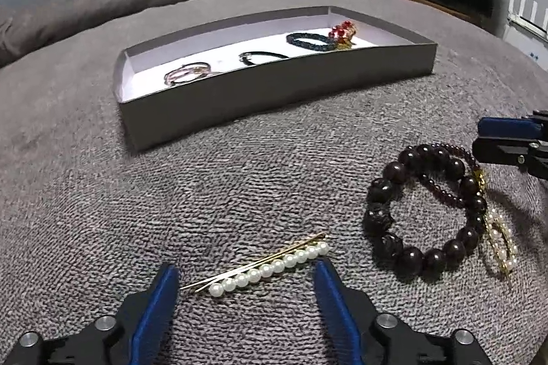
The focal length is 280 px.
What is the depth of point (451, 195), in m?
0.143
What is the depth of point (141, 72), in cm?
29.3
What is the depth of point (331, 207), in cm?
13.2
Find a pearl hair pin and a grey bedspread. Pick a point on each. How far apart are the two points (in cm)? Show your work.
Pearl hair pin: pixel (305, 251), depth ≈ 12.1 cm
Grey bedspread: pixel (41, 222), depth ≈ 12.9 cm
Gap across the image ≈ 14.4 cm
Depth gap = 12.9 - 12.1 = 0.8 cm
Total distance = √(gap across the image² + depth gap²) = √(14.4² + 0.8²) = 14.4 cm
